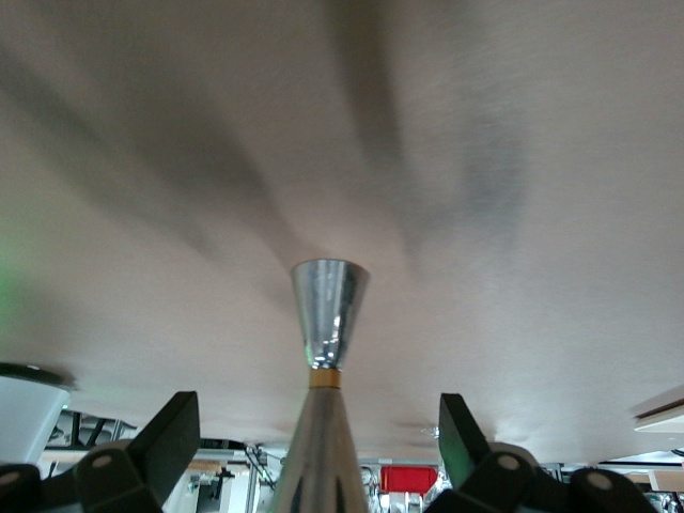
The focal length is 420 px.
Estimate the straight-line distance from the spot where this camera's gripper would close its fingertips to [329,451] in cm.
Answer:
1.4

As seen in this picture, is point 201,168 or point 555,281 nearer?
point 201,168

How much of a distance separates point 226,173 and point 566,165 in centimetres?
11.4

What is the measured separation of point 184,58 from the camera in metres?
0.104

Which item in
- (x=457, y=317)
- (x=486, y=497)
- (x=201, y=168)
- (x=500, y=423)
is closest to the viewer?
(x=486, y=497)

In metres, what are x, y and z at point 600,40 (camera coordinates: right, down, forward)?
(0.060, -0.052, 0.096)

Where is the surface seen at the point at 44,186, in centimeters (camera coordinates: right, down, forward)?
(-11.2, -2.8, 15.3)

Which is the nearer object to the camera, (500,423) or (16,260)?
(16,260)

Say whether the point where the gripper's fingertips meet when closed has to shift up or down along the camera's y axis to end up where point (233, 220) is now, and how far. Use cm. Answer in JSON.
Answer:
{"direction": "up", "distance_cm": 7.9}

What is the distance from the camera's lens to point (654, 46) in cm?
9.8

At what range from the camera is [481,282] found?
21.4 cm

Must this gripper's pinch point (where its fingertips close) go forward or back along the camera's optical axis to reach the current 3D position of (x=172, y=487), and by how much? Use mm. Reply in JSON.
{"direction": "back", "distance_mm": 36}

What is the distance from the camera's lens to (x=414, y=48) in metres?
0.100

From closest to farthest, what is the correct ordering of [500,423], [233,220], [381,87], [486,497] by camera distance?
1. [486,497]
2. [381,87]
3. [233,220]
4. [500,423]

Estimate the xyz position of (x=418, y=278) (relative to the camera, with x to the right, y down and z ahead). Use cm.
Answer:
(3.7, 0.9, 21.1)

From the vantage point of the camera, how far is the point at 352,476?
160 millimetres

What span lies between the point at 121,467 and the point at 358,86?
115mm

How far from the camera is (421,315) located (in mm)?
257

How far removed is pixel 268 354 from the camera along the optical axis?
348 millimetres

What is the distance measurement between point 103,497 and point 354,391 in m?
0.408

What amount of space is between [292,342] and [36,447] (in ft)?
1.163

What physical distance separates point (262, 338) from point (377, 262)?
0.481 feet

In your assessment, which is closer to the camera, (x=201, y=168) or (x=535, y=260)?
(x=201, y=168)

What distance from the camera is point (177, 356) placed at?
0.365 metres

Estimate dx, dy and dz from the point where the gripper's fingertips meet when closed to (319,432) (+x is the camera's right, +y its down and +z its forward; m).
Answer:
(-0.001, 0.008, 0.006)

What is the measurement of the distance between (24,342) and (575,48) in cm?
42.3

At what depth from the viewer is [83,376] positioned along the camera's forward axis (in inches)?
17.92
